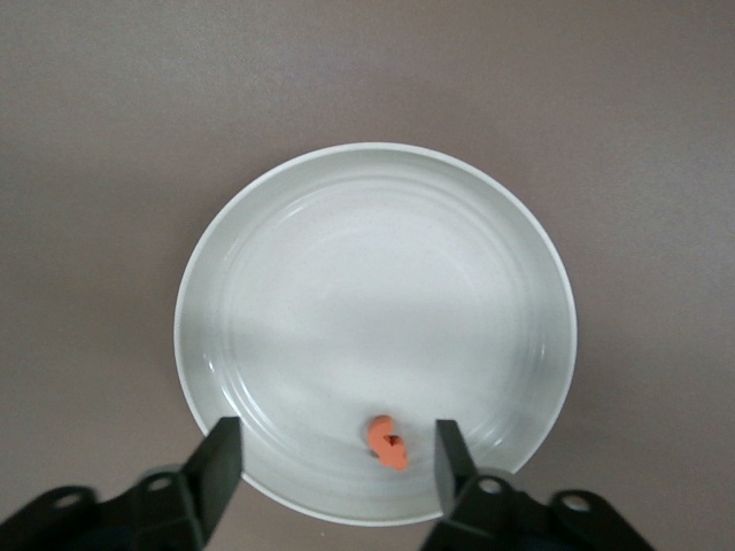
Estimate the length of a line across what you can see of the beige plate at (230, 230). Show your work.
Physical size ≈ 19.7 cm
Opposite edges: (201, 428), (547, 235)
Apparent size = √((547 − 201)² + (428 − 235)²) = 396 px
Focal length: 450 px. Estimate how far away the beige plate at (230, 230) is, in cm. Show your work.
Depth = focal length × physical size / apparent size = 450 × 19.7 / 396 = 22.4 cm
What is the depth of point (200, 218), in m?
0.24
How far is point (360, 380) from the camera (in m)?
0.24
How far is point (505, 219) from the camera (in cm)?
21.3
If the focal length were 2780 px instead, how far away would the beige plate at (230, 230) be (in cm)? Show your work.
Depth = focal length × physical size / apparent size = 2780 × 19.7 / 396 = 138.3 cm
